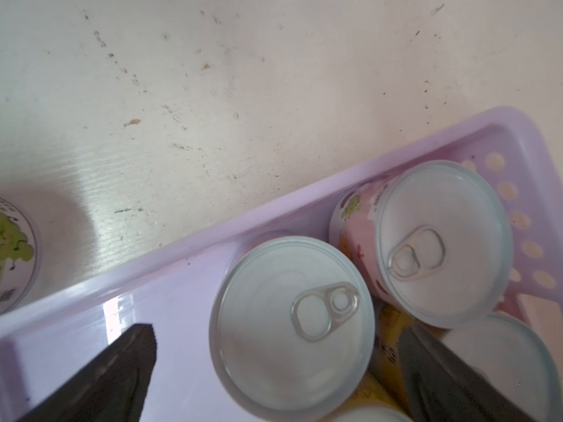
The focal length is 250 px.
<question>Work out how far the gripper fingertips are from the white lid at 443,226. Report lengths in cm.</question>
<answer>9.4 centimeters</answer>
